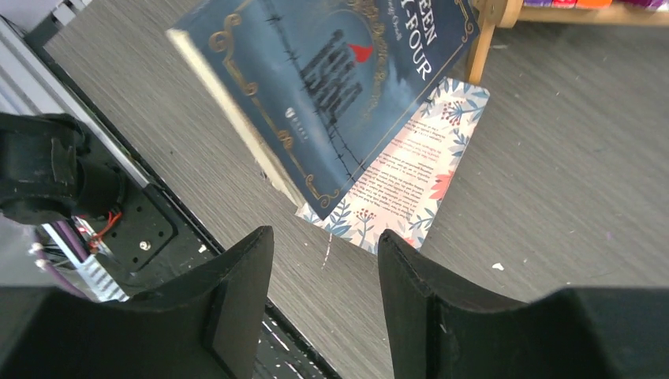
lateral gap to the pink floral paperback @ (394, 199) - right 0.067 m
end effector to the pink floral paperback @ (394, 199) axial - 0.132 m
